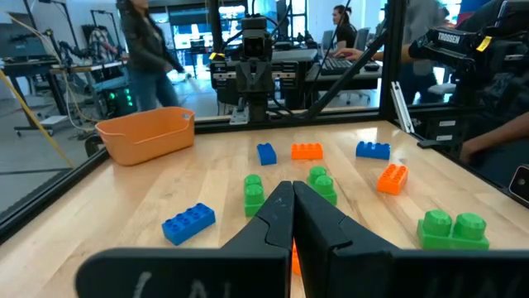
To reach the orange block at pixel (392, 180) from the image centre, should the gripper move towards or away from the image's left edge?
Away from.
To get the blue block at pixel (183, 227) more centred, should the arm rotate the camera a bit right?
No.
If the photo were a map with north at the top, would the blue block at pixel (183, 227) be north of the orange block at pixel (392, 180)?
No.
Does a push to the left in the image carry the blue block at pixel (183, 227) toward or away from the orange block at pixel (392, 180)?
Away from.
